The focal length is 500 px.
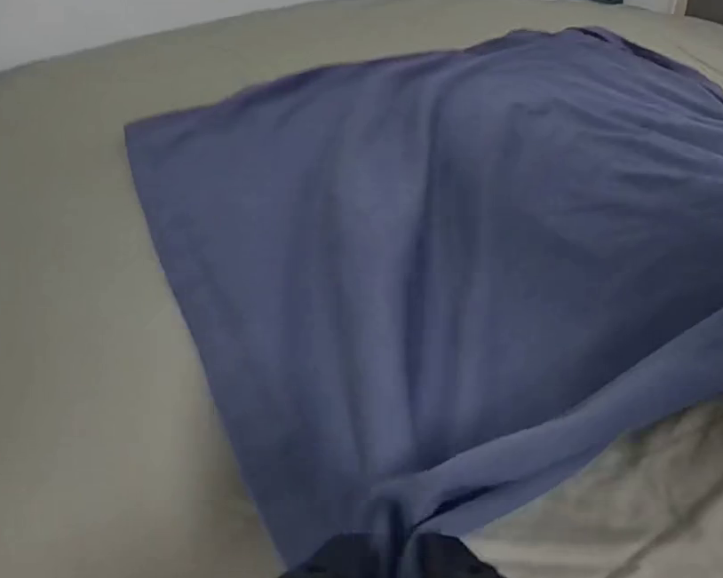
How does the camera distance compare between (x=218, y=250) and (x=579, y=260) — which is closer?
(x=579, y=260)

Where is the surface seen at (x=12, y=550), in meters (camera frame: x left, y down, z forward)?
(0.146, 0.102, 0.156)

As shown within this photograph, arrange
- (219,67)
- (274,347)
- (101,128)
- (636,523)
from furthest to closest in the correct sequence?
1. (219,67)
2. (101,128)
3. (274,347)
4. (636,523)

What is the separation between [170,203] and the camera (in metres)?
0.326

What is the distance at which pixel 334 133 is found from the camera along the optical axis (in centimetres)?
36.9

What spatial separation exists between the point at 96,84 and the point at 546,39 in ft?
1.870

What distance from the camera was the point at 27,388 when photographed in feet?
0.716

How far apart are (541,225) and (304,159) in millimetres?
170

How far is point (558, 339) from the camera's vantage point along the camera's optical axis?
0.213 meters

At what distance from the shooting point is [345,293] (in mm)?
240

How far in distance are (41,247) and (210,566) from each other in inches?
10.18

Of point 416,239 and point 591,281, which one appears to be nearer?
point 591,281

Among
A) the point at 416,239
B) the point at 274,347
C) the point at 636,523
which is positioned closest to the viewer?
the point at 636,523

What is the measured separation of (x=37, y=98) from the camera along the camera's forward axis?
0.581 metres

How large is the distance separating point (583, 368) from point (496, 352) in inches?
1.51

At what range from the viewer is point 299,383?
212 millimetres

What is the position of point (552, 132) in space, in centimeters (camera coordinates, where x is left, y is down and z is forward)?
(-14.3, -12.1, 35.4)

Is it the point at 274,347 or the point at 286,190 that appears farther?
the point at 286,190

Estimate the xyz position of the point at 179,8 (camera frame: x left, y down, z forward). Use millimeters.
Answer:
(374, -574, 892)

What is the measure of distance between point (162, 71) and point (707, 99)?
2.112 feet

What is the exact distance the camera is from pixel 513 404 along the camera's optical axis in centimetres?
19.0

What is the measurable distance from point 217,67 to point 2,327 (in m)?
0.436

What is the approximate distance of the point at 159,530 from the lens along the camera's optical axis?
168 millimetres
